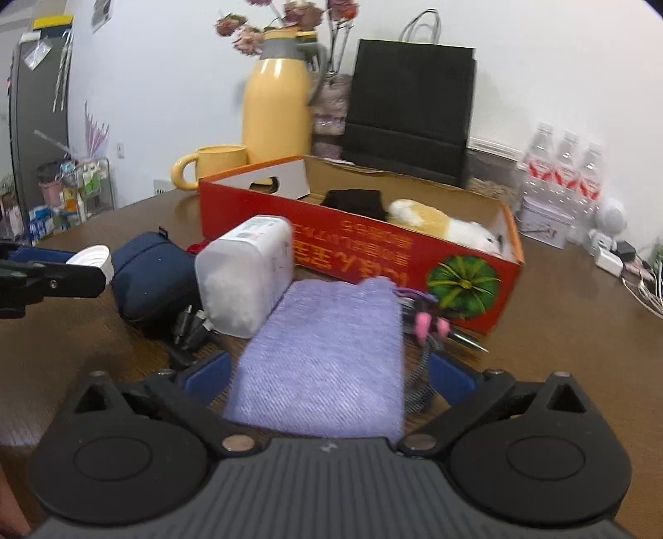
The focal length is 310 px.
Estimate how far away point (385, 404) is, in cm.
14.9
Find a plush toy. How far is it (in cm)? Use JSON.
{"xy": [431, 218], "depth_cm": 28.5}
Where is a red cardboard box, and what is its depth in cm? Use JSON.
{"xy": [373, 245], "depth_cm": 24.6}
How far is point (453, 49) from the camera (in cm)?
42.5
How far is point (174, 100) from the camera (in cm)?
95.1
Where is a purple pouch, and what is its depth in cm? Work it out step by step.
Pixel: (327, 353)
Edge pixels: (243, 351), (404, 360)
Apparent size = sqrt((404 - 243)**2 + (360 - 351)**2) = 161 px
True size ~ 9.8 cm
Distance from the camera = focal length * true size / apparent size = 310 * 9.8 / 161 = 18.9 cm
